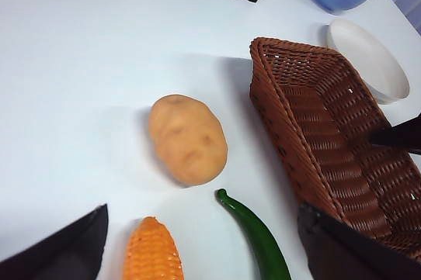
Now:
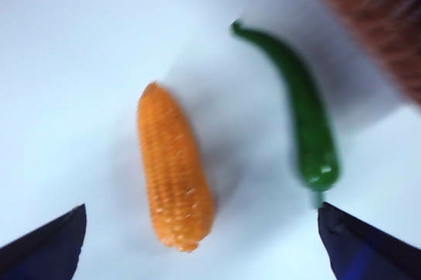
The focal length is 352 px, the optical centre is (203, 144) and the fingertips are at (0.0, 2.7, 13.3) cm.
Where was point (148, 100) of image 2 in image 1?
[147, 230]
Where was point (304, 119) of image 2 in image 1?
out of view
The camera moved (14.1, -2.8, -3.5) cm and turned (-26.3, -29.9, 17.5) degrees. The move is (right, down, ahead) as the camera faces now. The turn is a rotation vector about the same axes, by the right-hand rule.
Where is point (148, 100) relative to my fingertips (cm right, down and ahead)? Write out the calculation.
Same point in image 1: (147, 230)
Lens distortion: small
With the camera's turn undone = (147, 230) rotated by (26.3, 29.9, -17.5) degrees = (342, 48)
Disparity in x = 342 − 148 = 194 px
Pixels from centre = 342 − 203 = 139 px
Depth = (focal length × move right − pixels from centre × move ahead) / disparity = (352 × 14.1 − 139 × (-3.5)) / 194 = (4963.2 − (-486.5)) / 194 = 5449.7 / 194 = 28.1 cm
Right of the camera = (x − centre x) × depth / focal length = (148 − 203) × 28.1 / 352 = -4.4 cm
Down from the camera = (y − centre y) × depth / focal length = (100 − 144) × 28.1 / 352 = -3.5 cm
From the fingertips = (right, down, depth) − fingertips = (-4.4, -3.5, 28.1) − (0.0, 2.7, 13.3) = (-4.4, -6.2, 14.8) cm
Between the fingers? no
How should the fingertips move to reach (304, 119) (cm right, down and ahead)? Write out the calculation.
Same point in image 1: out of view, so can't triangulate
Depth by eye ≈ 26.9 cm
Right of the camera = (x − centre x) × depth / focal length = (304 − 203) × 26.9 / 352 = 7.7 cm
Down from the camera = (y − centre y) × depth / focal length = (119 − 144) × 26.9 / 352 = -1.9 cm
From the fingertips = (right, down, depth) − fingertips = (7.7, -1.9, 26.9) − (0.0, 2.7, 13.3) = (7.7, -4.6, 13.6) cm
Between the fingers? no
